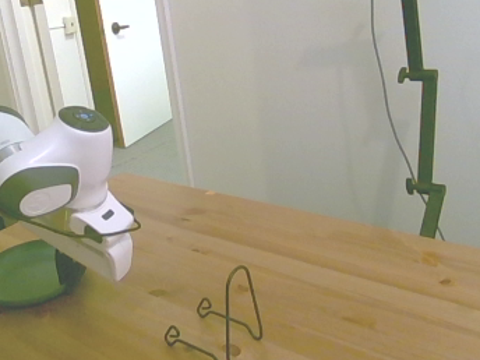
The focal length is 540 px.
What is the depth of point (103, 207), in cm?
79.5
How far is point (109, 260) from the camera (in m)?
0.80
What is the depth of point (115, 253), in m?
0.78
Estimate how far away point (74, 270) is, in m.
0.86
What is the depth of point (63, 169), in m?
0.70
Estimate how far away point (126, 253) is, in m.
0.80
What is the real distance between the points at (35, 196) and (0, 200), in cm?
4.1
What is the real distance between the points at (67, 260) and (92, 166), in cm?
21.9
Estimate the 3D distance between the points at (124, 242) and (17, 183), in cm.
20.3
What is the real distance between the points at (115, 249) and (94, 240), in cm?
3.3
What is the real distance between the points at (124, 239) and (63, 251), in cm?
12.5
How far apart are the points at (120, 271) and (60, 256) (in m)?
0.12
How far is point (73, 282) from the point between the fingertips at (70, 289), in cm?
3.9
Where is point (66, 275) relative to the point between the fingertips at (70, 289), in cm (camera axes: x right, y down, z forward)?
0.0, -3.2, -2.8
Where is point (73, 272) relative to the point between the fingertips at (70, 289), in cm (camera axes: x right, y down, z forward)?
1.4, -4.0, -4.1
